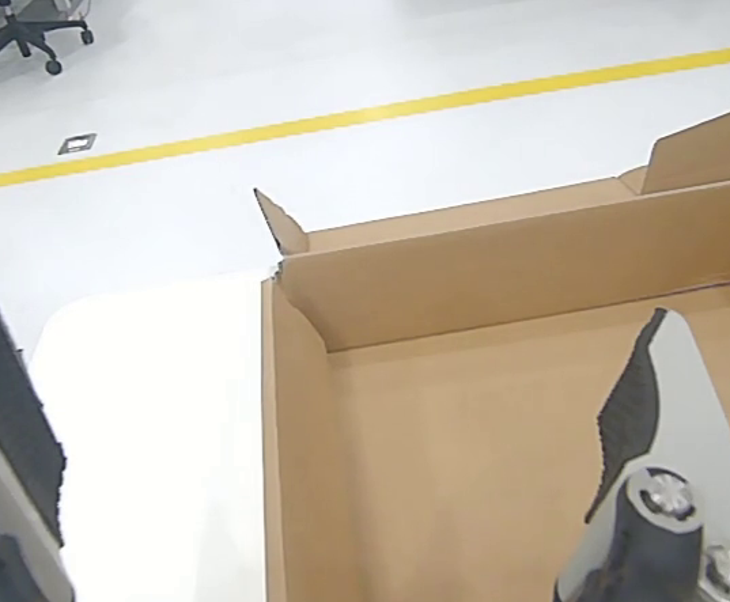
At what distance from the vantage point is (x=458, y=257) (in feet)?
1.318

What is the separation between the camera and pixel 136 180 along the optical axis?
6.473 feet

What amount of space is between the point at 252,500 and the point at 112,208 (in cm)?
171.8

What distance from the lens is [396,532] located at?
322 mm

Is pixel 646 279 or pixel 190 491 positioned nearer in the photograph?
pixel 190 491

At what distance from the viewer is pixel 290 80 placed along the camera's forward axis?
7.676 feet

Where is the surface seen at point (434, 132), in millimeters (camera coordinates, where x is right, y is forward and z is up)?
(208, 1967, 507)

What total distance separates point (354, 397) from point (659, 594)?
0.314 m

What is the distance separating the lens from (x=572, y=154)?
181.6 cm

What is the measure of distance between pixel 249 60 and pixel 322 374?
2.406 m

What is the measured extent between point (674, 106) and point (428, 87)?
744mm

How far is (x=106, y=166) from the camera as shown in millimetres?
2060

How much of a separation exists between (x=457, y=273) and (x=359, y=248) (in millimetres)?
62

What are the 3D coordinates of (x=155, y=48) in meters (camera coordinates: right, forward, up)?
(-0.915, 2.736, 1.110)

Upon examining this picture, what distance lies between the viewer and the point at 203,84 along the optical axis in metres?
2.419

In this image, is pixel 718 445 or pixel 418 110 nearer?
pixel 718 445

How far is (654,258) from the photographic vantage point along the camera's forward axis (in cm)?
41.0

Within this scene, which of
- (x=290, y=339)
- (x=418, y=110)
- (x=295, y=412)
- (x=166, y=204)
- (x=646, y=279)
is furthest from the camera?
(x=418, y=110)

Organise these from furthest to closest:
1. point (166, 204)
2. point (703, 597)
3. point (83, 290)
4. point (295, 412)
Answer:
1. point (166, 204)
2. point (83, 290)
3. point (295, 412)
4. point (703, 597)

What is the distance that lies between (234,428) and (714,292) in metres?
0.306

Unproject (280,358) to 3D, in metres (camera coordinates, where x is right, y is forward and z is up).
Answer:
(-0.043, 0.332, -0.029)

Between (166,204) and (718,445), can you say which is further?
(166,204)

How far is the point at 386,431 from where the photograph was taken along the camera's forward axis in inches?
14.42
